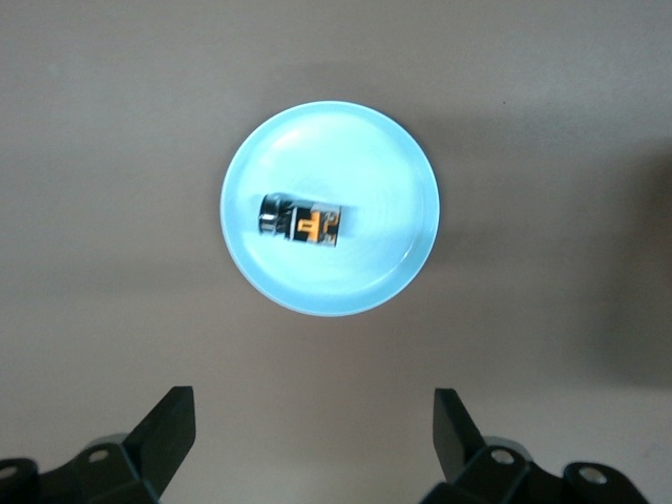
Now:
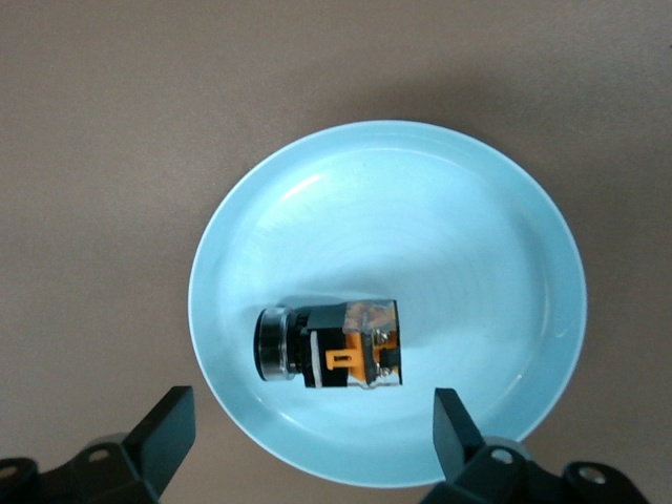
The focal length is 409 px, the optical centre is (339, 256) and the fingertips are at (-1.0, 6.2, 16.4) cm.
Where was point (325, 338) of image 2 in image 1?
[300, 212]
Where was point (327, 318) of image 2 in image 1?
[302, 204]
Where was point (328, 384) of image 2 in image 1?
[296, 238]
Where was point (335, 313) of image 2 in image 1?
[308, 202]
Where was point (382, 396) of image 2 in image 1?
[323, 251]
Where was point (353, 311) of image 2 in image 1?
[317, 205]
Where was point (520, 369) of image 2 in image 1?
[405, 252]
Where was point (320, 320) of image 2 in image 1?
[299, 204]
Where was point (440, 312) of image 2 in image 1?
[364, 218]
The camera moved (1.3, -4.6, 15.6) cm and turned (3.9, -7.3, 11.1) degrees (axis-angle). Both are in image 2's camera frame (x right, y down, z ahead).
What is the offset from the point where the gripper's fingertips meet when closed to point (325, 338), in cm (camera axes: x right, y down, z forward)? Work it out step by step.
In image 1: (300, 212)
Lens distortion: small
Without the rotation = (300, 212) rotated by (-3.9, 7.3, -11.1) degrees = (347, 243)
Disparity in y = 243 - 338 = -95 px
Pixels from centre = 243 - 256 = -13 px
Depth = (focal length * move down - pixels from centre * move ahead) / disparity = (409 * (-4.6) - (-13) * 15.6) / (-95) = (-1881.4 - (-202.8)) / (-95) = -1678.6 / (-95) = 17.7 cm
Right of the camera = (x - centre x) * depth / focal length = (325 - 339) * 17.7 / 409 = -0.6 cm
Down from the camera = (y - centre y) * depth / focal length = (338 - 256) * 17.7 / 409 = 3.5 cm
From the fingertips = (right, down, depth) - fingertips = (-0.6, 3.5, 17.7) - (-1.0, 6.2, 16.4) = (0.4, -2.7, 1.3) cm
Would the fingertips close on that exact spot? no
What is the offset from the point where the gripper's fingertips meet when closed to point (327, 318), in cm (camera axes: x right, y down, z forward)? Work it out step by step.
In image 1: (302, 204)
Lens distortion: small
Without the rotation = (302, 204) rotated by (-3.9, 7.3, -11.1) degrees = (347, 235)
Disparity in y = 235 - 318 = -83 px
Pixels from centre = 235 - 256 = -21 px
Depth = (focal length * move down - pixels from centre * move ahead) / disparity = (409 * (-4.6) - (-21) * 15.6) / (-83) = (-1881.4 - (-327.6)) / (-83) = -1553.8 / (-83) = 18.7 cm
Right of the camera = (x - centre x) * depth / focal length = (327 - 339) * 18.7 / 409 = -0.5 cm
Down from the camera = (y - centre y) * depth / focal length = (318 - 256) * 18.7 / 409 = 2.8 cm
From the fingertips = (right, down, depth) - fingertips = (-0.5, 2.8, 18.7) - (-1.0, 6.2, 16.4) = (0.5, -3.4, 2.3) cm
Would the fingertips close on that exact spot? no
